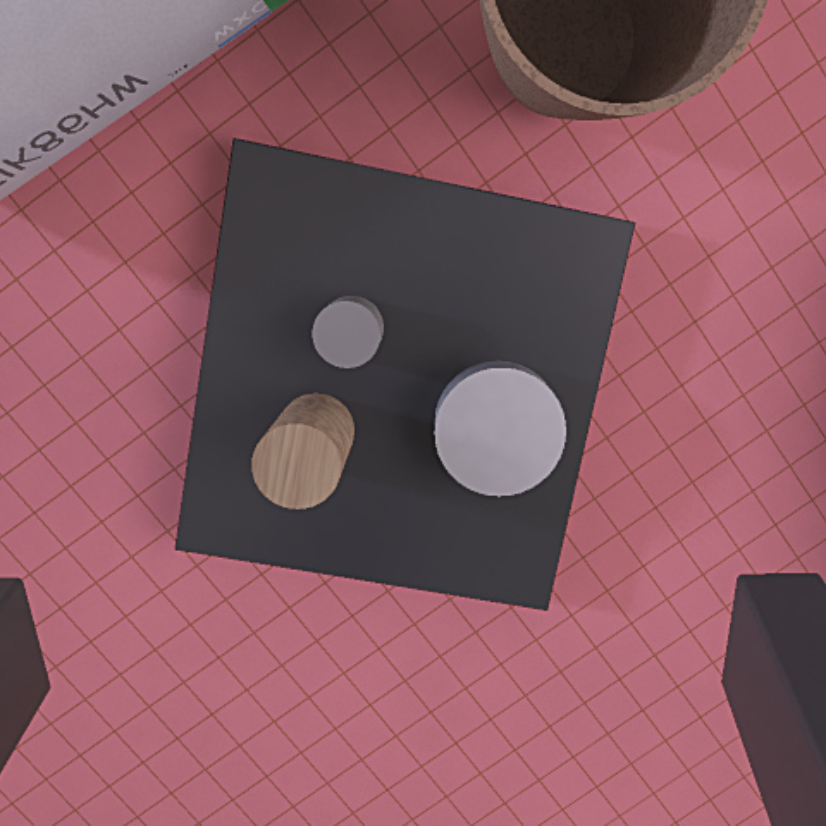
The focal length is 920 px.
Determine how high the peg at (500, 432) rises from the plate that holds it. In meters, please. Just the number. 0.012
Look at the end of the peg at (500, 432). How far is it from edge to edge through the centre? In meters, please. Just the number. 0.032
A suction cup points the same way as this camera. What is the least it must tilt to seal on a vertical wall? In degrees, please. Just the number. 78
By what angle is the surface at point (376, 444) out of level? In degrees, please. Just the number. 0
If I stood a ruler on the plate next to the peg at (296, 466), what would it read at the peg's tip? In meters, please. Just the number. 0.036
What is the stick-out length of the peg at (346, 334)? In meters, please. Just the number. 0.016
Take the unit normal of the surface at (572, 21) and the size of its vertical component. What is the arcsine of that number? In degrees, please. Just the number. 90
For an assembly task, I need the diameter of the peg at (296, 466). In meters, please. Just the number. 0.019
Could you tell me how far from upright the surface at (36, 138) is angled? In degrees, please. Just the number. 18
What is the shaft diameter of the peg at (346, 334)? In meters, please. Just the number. 0.016
